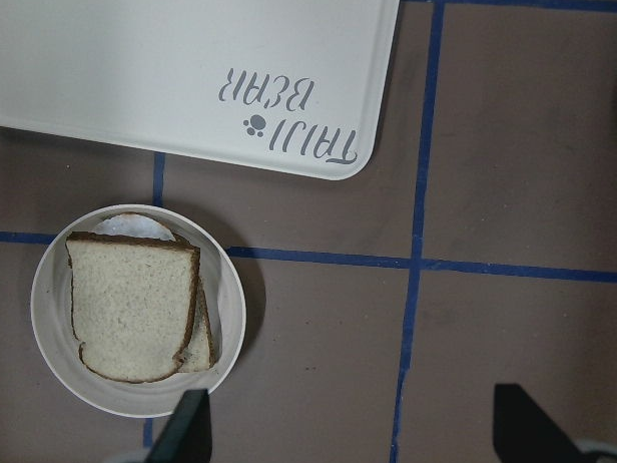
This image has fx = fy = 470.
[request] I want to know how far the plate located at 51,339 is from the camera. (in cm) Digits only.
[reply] 44.1
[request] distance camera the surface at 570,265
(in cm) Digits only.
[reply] 42.6
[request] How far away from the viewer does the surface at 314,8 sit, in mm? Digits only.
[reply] 412
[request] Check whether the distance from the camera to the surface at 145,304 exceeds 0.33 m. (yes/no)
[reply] yes
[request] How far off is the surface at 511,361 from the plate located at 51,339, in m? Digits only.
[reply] 0.434
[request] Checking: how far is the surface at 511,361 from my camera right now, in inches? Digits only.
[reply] 17.3
